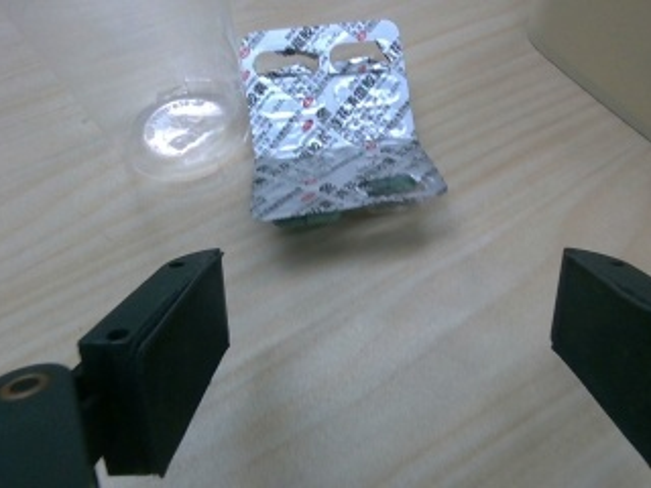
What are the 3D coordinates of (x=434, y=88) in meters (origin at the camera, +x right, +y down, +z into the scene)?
(0.044, -0.063, 0.175)

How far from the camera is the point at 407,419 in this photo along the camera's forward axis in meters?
0.112

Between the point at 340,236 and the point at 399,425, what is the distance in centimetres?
5.9

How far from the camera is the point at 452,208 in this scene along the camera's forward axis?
145mm

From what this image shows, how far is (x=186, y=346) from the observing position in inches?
3.08

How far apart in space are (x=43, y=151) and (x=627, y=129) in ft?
0.718

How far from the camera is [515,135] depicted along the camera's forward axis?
15.9cm

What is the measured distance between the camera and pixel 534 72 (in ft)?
0.580

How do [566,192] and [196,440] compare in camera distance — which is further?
[566,192]

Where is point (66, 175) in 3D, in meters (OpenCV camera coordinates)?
(-0.092, -0.024, 0.164)

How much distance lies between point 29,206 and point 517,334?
0.539ft

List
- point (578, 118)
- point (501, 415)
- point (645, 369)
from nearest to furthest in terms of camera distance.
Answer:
point (645, 369) → point (501, 415) → point (578, 118)

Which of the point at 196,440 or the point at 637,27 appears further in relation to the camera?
the point at 637,27

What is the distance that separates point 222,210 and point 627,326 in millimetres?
120

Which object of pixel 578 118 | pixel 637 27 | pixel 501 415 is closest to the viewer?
pixel 501 415

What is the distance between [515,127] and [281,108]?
0.087m

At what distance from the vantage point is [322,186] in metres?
0.132

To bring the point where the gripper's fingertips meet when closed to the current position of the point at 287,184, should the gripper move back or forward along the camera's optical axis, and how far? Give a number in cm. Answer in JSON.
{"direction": "forward", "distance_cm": 2.4}

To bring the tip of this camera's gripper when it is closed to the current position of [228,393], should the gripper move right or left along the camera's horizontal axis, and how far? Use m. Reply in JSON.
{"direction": "left", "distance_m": 0.044}

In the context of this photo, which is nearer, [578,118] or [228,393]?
[228,393]

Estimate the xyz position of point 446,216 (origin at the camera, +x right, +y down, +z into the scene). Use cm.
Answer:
(4.0, -0.9, 14.3)

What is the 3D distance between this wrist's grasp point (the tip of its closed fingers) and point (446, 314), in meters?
0.025

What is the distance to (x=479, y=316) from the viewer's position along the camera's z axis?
12.5 cm

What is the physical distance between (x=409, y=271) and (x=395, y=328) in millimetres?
19

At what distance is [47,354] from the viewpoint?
0.130m

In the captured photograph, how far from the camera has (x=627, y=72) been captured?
14.9cm

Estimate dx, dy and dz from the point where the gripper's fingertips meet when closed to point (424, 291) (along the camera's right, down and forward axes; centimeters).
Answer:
(1.1, 0.7, 1.8)
